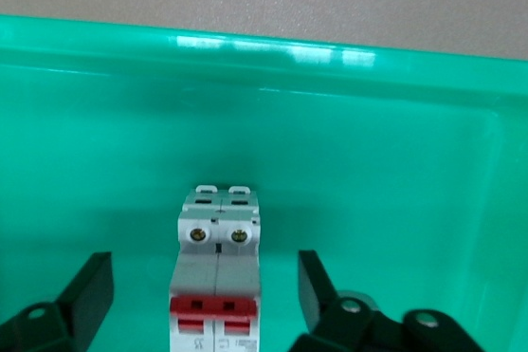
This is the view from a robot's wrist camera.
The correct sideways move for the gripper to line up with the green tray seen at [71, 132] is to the left.
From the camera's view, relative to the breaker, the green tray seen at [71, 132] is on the left.
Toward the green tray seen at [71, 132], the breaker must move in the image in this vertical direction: up.
